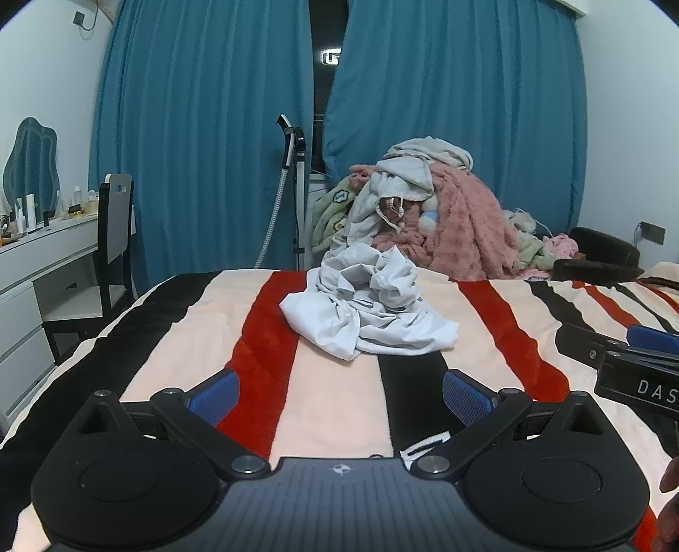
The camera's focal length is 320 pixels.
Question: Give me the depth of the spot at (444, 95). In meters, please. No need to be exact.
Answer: Close to 1.39 m.

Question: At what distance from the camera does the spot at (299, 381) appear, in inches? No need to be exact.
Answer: I'd estimate 14 in.

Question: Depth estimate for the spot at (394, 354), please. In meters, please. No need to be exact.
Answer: Looks like 0.41 m.

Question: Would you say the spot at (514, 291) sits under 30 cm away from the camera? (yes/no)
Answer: No

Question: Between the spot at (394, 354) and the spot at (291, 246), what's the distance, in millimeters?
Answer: Just about 1149 mm.

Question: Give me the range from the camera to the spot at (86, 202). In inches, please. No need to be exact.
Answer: 46 in or so.

